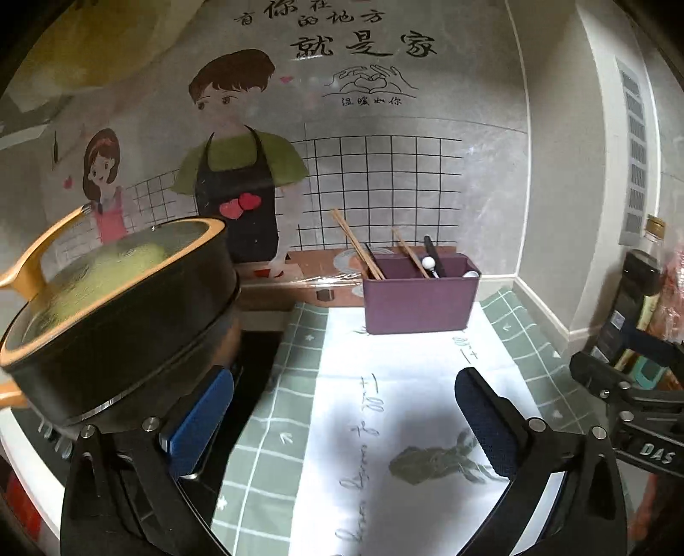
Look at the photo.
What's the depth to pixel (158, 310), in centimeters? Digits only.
14.0
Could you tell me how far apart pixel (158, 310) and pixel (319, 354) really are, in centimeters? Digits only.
26.9
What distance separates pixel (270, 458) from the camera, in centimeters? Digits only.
22.0
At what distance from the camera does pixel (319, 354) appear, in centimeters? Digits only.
38.1
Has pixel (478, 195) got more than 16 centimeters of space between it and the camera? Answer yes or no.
yes
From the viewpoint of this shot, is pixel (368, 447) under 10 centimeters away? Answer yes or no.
no
